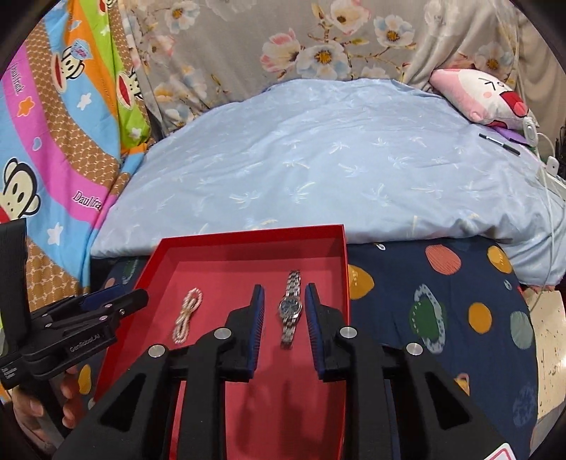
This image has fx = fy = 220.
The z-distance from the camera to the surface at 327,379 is 6.5cm.
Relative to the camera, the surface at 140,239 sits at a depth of 30.7cm.
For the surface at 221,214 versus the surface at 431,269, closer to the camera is the surface at 431,269.
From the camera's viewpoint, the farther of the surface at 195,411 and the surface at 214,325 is the surface at 214,325.
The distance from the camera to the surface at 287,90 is 73.9cm.
